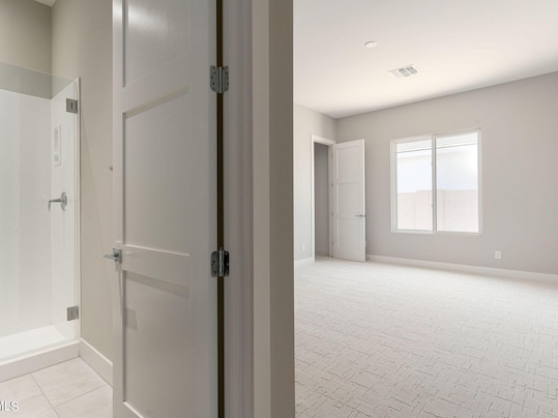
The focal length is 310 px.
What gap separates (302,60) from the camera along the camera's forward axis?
4087 millimetres

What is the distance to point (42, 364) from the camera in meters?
2.16

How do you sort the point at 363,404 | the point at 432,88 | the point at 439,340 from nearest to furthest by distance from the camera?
the point at 363,404 → the point at 439,340 → the point at 432,88

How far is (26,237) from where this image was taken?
102 inches

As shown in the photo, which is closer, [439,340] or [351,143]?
[439,340]

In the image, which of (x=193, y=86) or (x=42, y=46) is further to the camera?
(x=42, y=46)

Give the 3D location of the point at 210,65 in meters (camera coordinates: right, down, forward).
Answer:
(-0.23, -0.48, 1.04)

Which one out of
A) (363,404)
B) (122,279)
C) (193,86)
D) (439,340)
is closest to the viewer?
(193,86)

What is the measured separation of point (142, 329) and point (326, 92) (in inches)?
188

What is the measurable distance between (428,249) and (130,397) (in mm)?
5316

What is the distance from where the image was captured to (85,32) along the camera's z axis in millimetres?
2237

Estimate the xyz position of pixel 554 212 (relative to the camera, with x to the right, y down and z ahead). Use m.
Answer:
(3.84, 0.05, 4.43)

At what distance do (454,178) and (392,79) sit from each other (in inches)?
81.8

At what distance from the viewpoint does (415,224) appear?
5.83 meters

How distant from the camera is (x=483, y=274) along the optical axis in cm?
498

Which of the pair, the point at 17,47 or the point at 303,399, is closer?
the point at 303,399

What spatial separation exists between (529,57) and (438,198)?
93.8 inches

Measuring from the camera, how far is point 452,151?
214 inches

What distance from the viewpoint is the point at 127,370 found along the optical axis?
1.48 metres

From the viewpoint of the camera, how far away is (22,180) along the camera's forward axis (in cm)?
255

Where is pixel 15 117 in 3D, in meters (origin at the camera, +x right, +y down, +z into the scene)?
(-2.15, -0.75, 2.53)

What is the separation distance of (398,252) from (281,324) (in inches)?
210

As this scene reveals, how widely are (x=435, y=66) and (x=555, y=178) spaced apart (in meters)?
2.30
